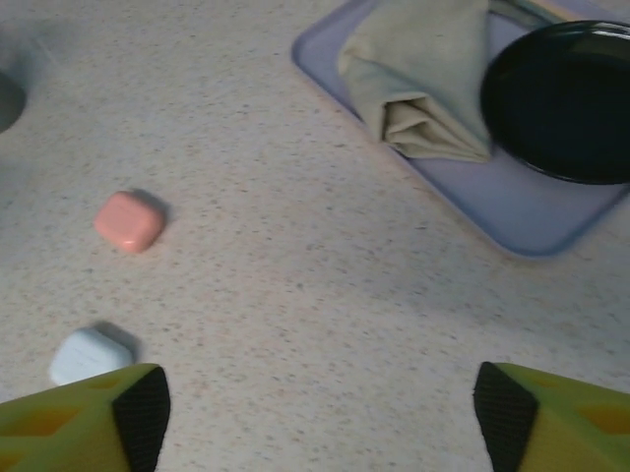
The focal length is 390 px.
(1) Of the spot at pixel <327, 27> and the black plate located at <561, 97>, which has the smaller depth?
Solution: the black plate located at <561, 97>
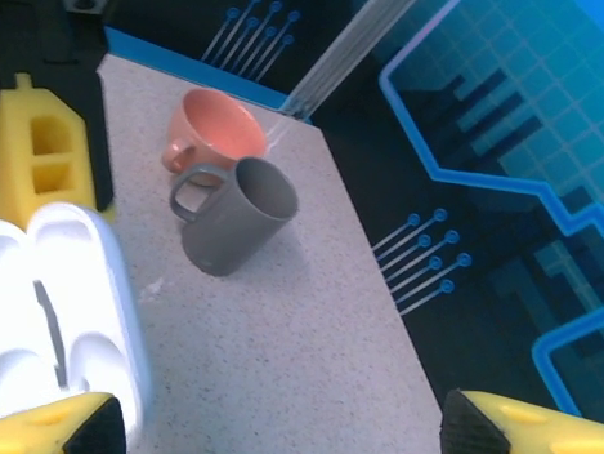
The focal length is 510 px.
(2) Of the case located at <36, 316> and the spot at pixel <138, 168>, which has the smaller depth?
Solution: the case located at <36, 316>
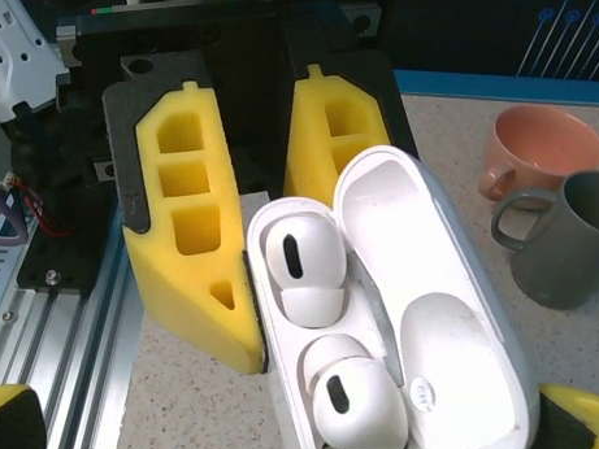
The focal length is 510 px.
(3) Of the metal rail located at <3, 295> and the spot at pixel <322, 171>, which has the smaller depth?
Solution: the spot at pixel <322, 171>
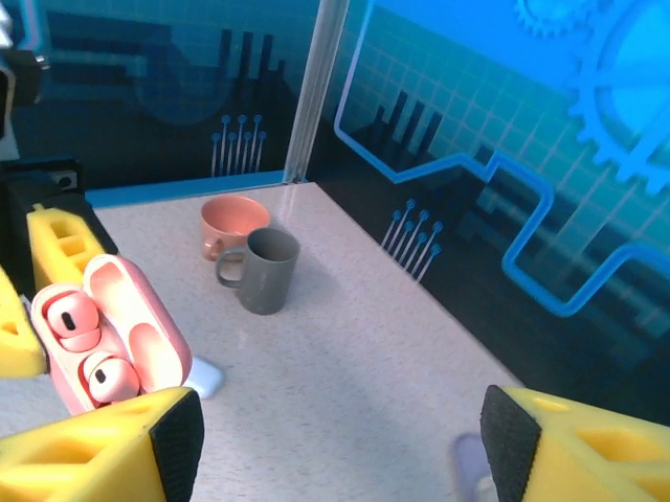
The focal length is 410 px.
(4) Of the spot at pixel <625, 266> and the spot at pixel <98, 75>, which has the smaller depth?
Solution: the spot at pixel <625, 266>
